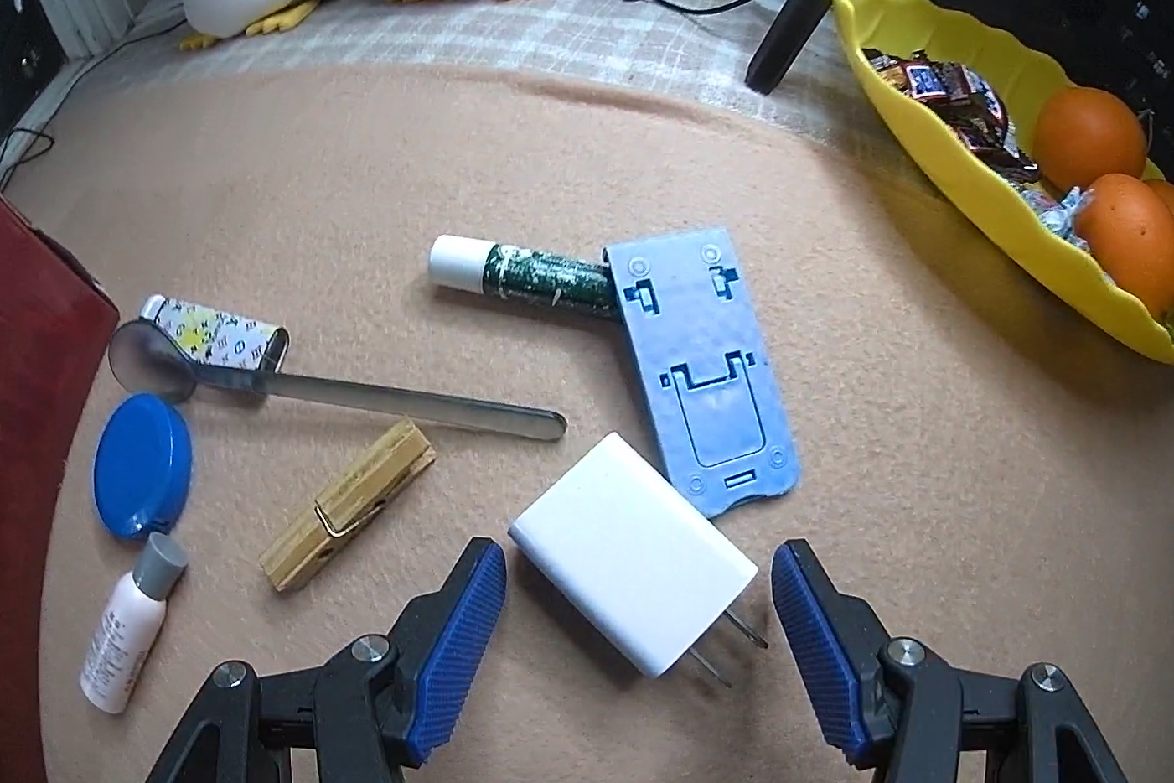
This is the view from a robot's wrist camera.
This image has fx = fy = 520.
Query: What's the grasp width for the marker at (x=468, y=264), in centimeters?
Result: 1.5
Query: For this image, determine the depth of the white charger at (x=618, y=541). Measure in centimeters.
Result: 11.0
